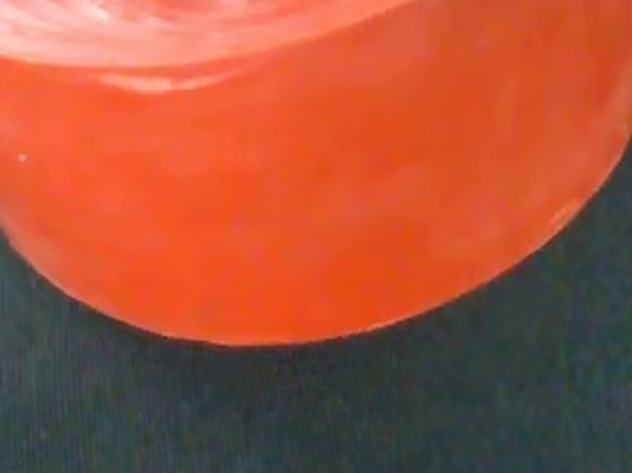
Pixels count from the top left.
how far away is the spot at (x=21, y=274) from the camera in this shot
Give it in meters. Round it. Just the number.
0.18
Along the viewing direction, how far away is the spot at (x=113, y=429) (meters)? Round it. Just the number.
0.16
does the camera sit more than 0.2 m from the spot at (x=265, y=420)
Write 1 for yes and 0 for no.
0
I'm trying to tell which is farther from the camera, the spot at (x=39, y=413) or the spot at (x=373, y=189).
spot at (x=39, y=413)
